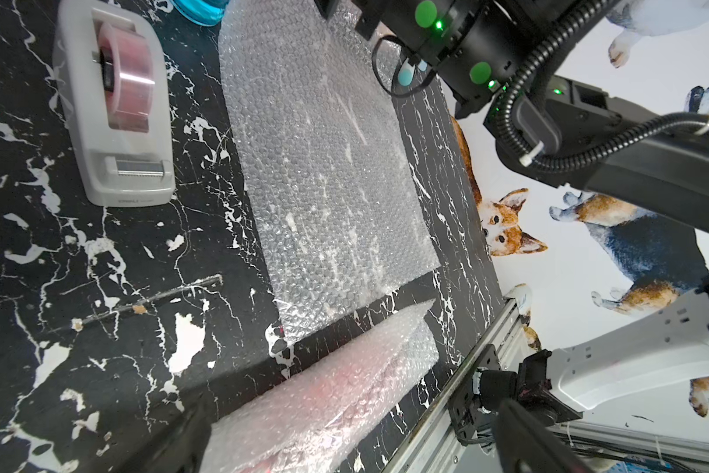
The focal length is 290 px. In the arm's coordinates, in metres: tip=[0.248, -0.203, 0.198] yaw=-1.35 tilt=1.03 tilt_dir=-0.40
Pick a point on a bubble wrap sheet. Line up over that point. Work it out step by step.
Bubble wrap sheet: pixel (278, 446)
Going straight down, the gripper lands at: (182, 380)
Error right in the picture ~ 0.050 m
Error up in the picture ~ -0.039 m
Picture right, in the arm's axes = (cos(yaw), sin(yaw)) = (cos(-1.35), sin(-1.35)) = (0.219, -0.976)
Picture up, in the arm's axes = (-sin(yaw), cos(yaw)) = (0.976, 0.219)
Move = error right * picture right + error up * picture up = 0.050 * (0.219, -0.976) + (-0.039) * (0.976, 0.219) = (-0.027, -0.057) m
Target = tip + move = (0.248, -0.203) + (-0.027, -0.057) = (0.221, -0.260) m
Length of the move = sqrt((-0.027)**2 + (-0.057)**2) = 0.063 m
Lined up before the move (within 0.02 m)? 0.063 >= 0.02, so no
